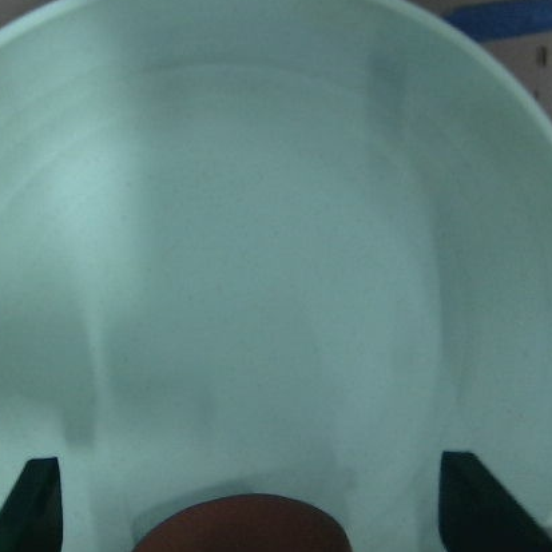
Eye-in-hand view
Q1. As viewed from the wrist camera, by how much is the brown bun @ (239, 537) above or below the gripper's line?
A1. 2.1 cm down

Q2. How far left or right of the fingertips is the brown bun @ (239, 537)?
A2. 0.1 cm left

